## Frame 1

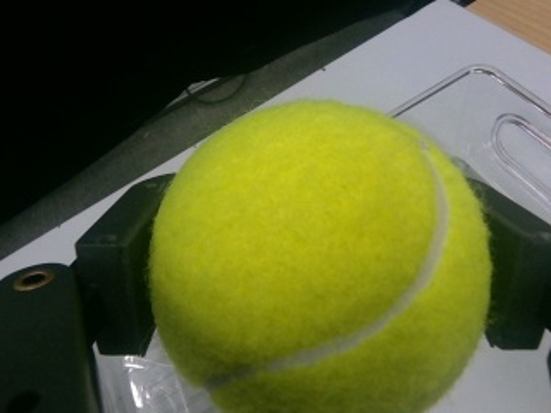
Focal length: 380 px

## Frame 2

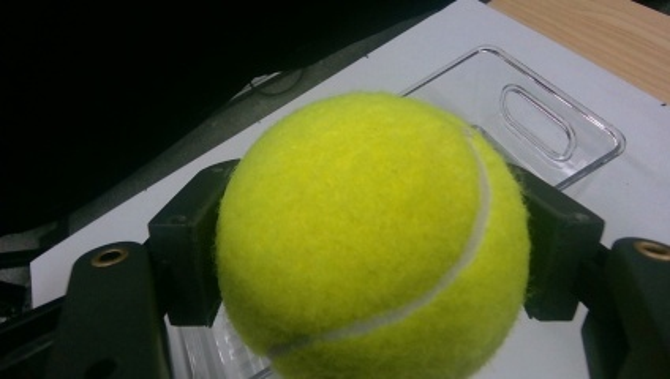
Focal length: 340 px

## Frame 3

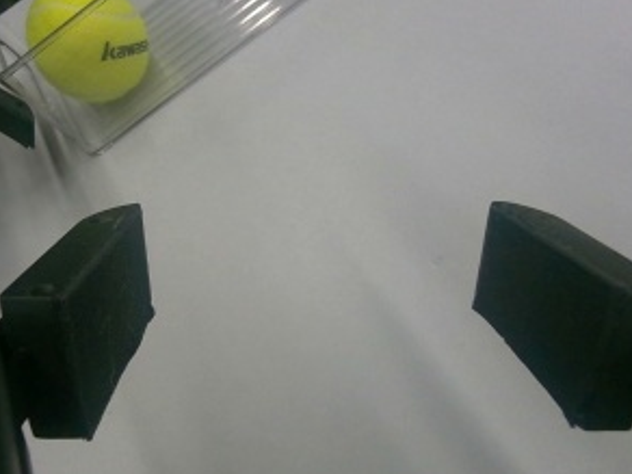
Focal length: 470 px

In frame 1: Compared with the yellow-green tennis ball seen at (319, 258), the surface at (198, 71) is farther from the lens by 111.6 cm.
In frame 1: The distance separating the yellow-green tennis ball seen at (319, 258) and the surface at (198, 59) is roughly 120.0 cm.
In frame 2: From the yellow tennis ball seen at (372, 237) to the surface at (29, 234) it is 157.6 cm.
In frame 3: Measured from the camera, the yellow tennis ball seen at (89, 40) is 24.0 cm away.
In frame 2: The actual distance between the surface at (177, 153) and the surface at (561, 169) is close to 126.6 cm.
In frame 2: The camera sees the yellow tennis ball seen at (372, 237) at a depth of 4.8 cm.
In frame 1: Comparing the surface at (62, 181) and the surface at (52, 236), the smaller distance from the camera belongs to the surface at (52, 236).
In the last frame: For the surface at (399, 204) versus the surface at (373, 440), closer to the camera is the surface at (373, 440).
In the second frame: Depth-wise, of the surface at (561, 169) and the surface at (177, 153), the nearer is the surface at (561, 169).
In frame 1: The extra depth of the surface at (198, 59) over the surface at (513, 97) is 95.7 cm.
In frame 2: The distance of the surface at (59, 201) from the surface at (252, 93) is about 76.4 cm.
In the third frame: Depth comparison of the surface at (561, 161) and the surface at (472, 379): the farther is the surface at (561, 161).
